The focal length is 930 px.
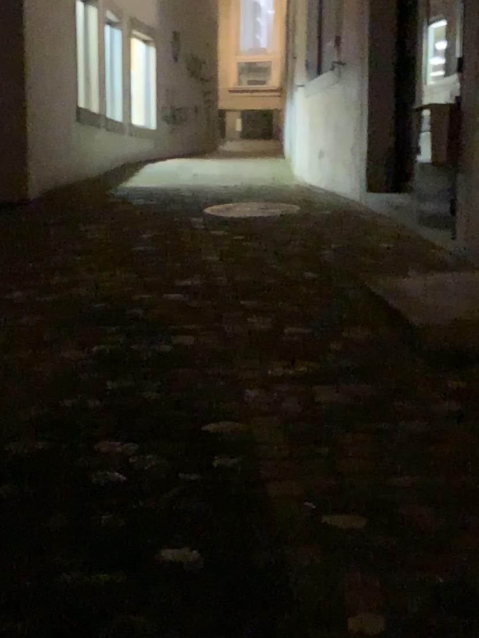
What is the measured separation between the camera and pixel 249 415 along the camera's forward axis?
280cm

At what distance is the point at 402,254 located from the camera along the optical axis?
4934 mm

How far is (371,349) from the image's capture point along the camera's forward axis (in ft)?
11.0

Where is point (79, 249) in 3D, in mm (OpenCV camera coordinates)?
(-847, -367, 4951)

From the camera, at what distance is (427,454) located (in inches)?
101

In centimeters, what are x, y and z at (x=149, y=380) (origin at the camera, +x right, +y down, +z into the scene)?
(-29, 20, 305)

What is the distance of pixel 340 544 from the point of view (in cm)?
213

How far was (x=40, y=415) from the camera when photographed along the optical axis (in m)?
2.75

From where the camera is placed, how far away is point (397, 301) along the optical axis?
12.6 ft

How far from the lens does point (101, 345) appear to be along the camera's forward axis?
3370 millimetres

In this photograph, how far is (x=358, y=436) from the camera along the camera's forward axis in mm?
2659
